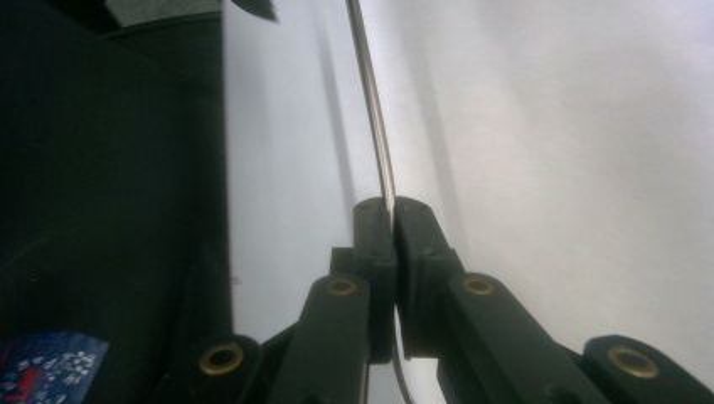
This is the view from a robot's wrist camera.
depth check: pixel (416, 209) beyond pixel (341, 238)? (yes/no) no
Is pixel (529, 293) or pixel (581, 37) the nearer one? pixel (529, 293)
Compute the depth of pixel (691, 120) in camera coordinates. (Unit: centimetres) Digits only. 14.1
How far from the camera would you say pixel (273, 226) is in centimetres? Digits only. 14.9
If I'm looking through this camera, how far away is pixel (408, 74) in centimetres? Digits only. 16.1
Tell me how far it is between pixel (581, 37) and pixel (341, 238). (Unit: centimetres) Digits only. 13.4
